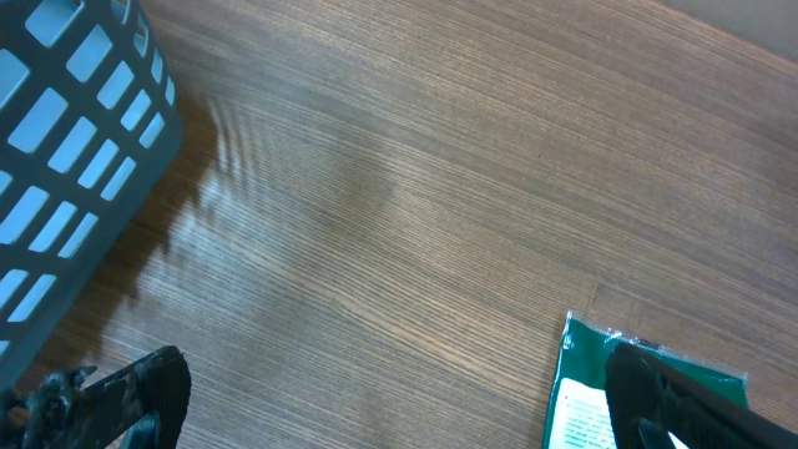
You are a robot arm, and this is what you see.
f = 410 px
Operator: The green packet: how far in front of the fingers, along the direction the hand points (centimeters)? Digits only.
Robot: 10.2
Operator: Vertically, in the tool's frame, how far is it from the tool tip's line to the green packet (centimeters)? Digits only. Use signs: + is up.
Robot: -15.7
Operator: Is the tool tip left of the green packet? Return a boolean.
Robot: true
